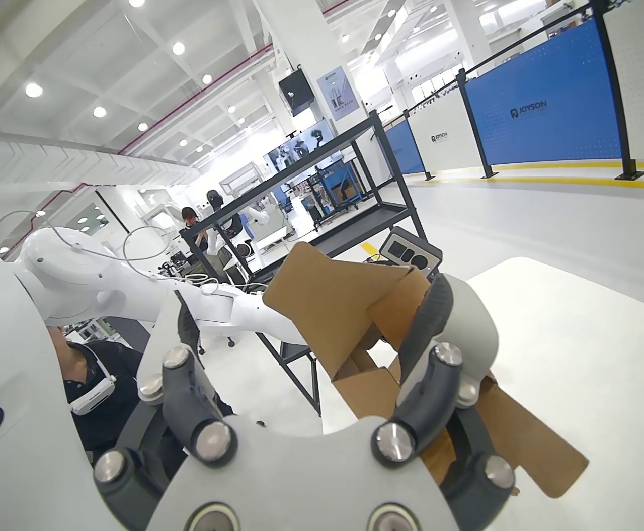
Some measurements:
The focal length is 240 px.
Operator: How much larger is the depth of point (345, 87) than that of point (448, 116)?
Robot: By about 0.85m.
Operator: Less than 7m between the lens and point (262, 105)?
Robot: yes
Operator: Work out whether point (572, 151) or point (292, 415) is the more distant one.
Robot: The more distant is point (572, 151).
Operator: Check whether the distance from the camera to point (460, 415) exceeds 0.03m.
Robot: yes
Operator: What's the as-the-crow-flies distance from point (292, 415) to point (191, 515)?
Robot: Straight line: 1.33m.
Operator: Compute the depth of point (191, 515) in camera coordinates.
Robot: Roughly 0.04m from the viewpoint.
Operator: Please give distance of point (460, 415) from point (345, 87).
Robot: Roughly 3.82m.
